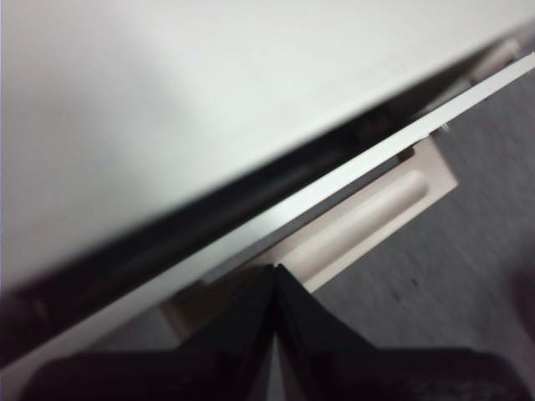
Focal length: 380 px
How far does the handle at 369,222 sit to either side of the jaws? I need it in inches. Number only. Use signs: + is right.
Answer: +1.4
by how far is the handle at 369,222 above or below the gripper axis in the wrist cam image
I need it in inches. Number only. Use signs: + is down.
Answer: -0.5
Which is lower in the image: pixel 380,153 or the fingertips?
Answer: the fingertips
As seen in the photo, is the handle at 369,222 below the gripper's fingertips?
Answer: no
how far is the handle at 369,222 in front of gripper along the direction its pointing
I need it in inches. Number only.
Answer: 1.1
